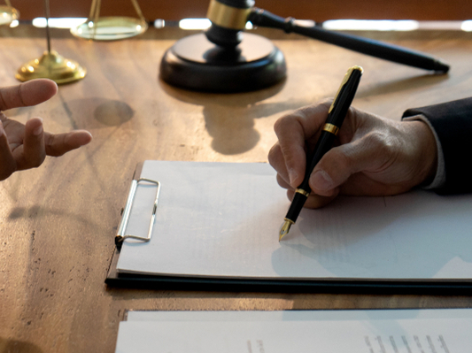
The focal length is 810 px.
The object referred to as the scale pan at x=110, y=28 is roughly 3.5 in long.
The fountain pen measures 0.4 in across.
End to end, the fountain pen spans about 5.7 in.
